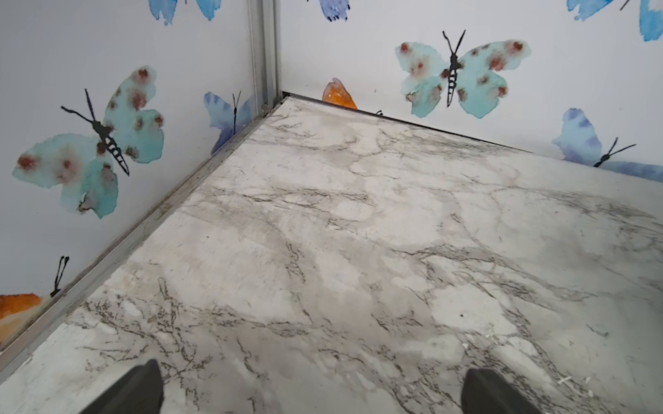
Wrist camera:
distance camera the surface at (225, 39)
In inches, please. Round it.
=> 15 inches
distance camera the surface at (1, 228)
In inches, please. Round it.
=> 9 inches
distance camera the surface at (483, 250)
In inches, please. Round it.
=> 12 inches
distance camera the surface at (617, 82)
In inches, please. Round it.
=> 15 inches
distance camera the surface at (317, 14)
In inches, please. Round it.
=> 16 inches
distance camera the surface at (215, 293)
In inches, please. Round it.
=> 9 inches
